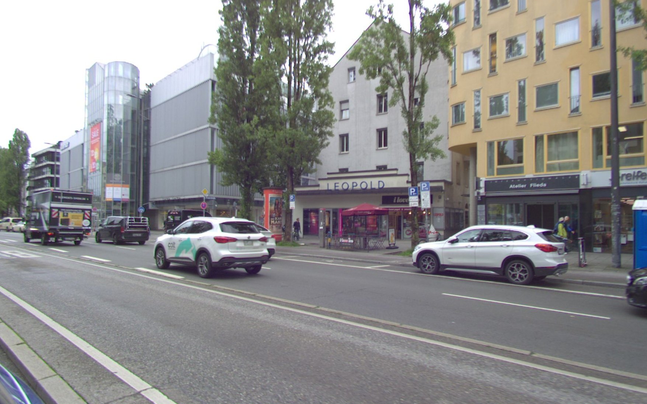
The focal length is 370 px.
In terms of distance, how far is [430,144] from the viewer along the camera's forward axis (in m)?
18.2

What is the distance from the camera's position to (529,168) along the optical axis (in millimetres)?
20430

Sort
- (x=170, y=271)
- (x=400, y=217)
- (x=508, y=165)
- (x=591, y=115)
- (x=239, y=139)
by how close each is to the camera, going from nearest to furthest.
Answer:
1. (x=170, y=271)
2. (x=591, y=115)
3. (x=508, y=165)
4. (x=239, y=139)
5. (x=400, y=217)

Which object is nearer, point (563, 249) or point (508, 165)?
point (563, 249)

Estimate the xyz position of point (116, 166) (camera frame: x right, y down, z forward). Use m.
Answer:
(-28.73, -4.81, 50.35)

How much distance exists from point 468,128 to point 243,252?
18330mm

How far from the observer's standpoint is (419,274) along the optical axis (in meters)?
12.0

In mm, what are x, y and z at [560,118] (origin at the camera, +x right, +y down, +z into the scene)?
(12297, -4235, 19540)

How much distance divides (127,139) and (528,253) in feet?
177

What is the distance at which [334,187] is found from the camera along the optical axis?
31433 millimetres

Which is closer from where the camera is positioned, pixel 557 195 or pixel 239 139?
pixel 557 195

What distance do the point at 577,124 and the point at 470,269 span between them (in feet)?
42.5

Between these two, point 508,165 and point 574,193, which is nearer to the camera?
point 574,193

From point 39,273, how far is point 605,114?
77.6 feet

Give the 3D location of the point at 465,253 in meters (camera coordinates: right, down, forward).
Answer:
(4.25, 1.49, 11.15)

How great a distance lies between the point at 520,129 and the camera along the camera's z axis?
68.3 ft

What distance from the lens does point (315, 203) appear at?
33625mm

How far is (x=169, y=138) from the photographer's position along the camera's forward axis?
4915cm

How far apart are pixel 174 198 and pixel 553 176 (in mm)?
42158

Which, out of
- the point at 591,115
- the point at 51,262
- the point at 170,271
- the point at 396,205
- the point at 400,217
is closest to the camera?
the point at 170,271

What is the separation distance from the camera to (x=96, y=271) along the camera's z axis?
9977 millimetres

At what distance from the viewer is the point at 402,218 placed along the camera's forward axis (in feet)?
110

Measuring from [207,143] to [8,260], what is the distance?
31.1 metres
